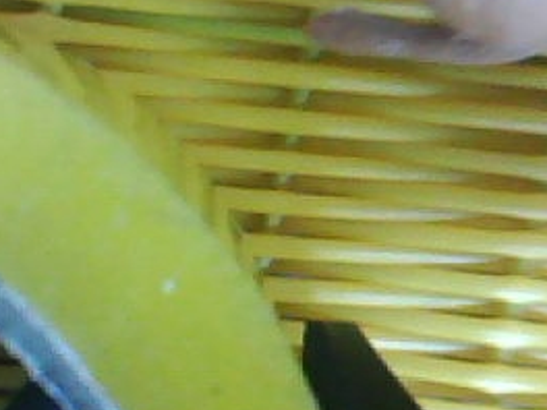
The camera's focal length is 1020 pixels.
farther from lens, point 357,156 or point 156,317 ... point 357,156
point 266,44 camera depth ... 5.2 inches
distance from point 266,44 to point 442,406 ... 2.2 inches
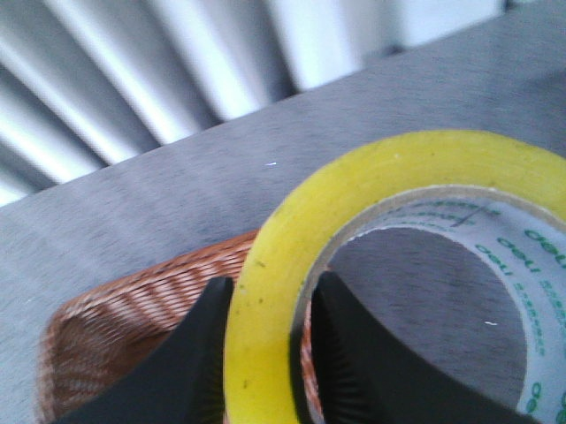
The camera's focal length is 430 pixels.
farther from lens, point 484,81 or point 386,154 ... point 484,81
point 445,330 camera depth ... 13.9 inches
distance from point 495,265 to point 445,330 ... 9.1 inches
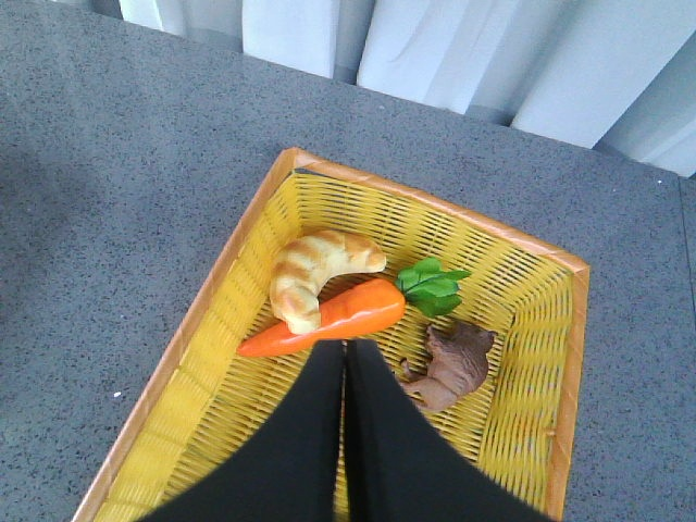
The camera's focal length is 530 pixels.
farther from lens, point 414,117 or point 422,486 ... point 414,117
point 128,177 camera depth ... 19.7 inches
distance from point 133,398 to point 509,432 ... 11.6 inches
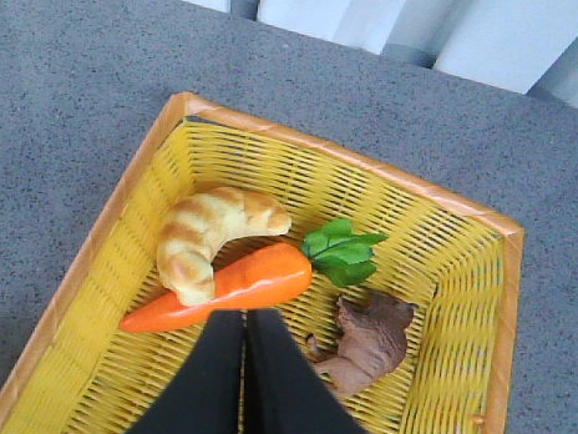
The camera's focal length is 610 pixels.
farther from lens, point 115,235 or point 202,67 ... point 202,67
point 290,245 camera depth ... 17.8 inches
distance from point 353,49 to point 189,197 ... 10.3 inches
